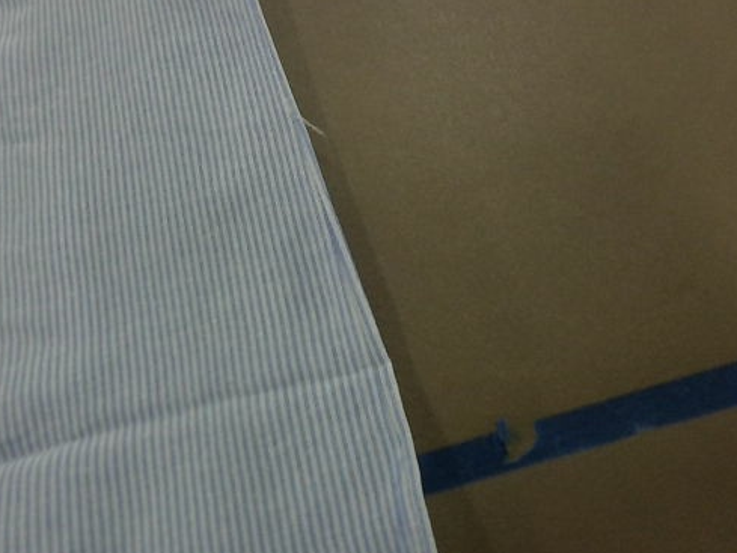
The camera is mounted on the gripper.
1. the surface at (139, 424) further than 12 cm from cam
yes
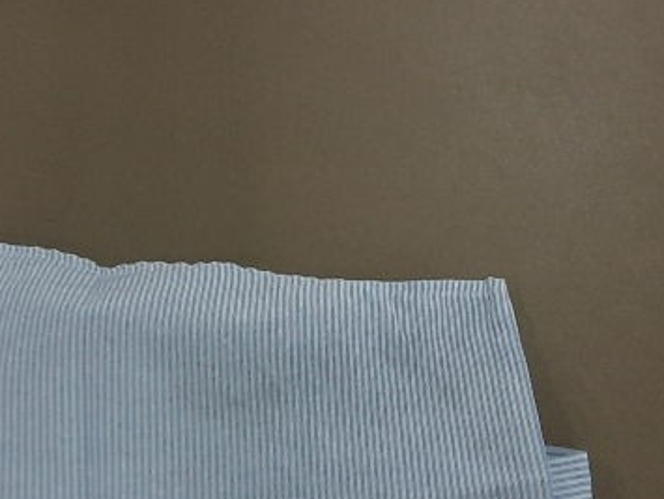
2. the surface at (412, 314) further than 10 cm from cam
yes
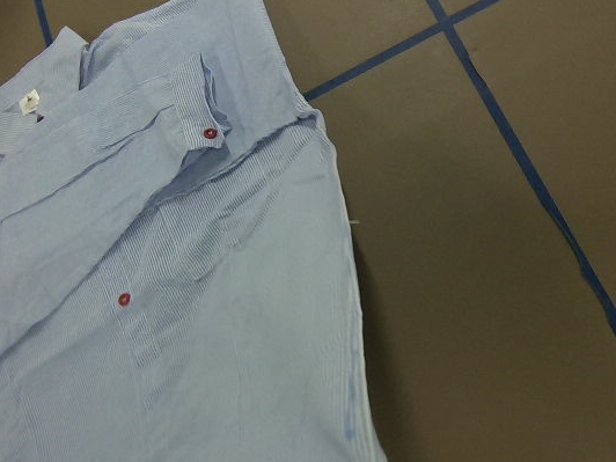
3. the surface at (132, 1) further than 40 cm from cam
yes
